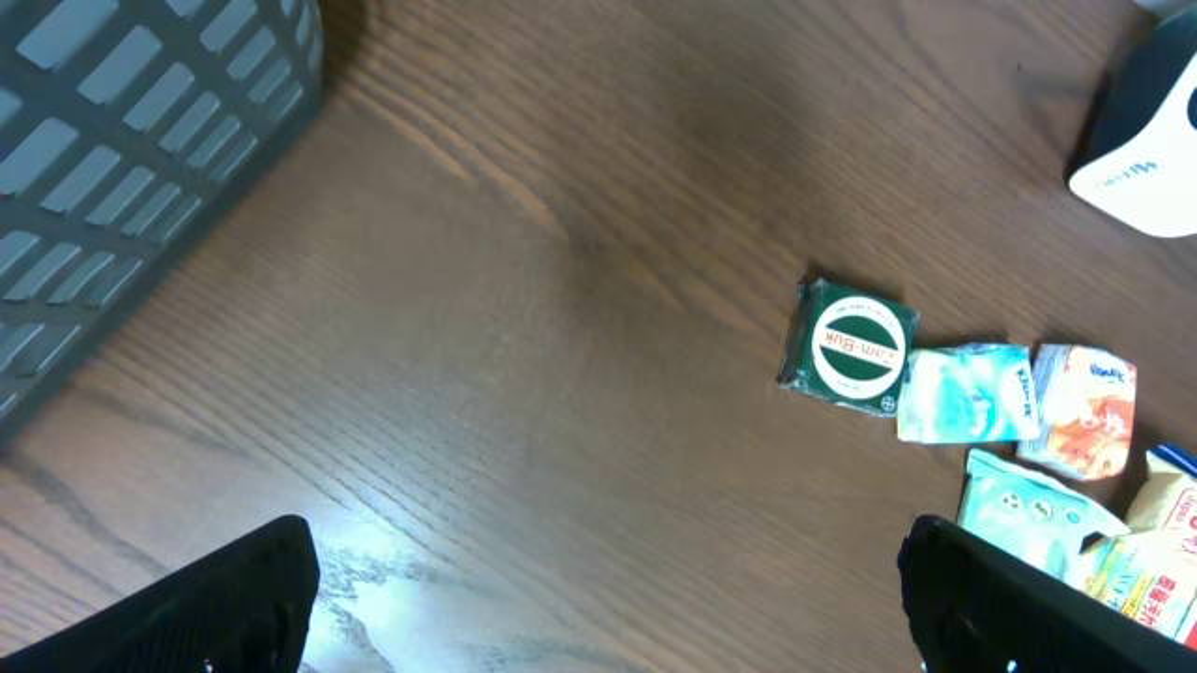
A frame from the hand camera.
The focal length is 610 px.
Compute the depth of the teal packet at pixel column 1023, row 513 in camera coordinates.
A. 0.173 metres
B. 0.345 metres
B.
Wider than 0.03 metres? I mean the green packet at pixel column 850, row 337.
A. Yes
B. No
A.
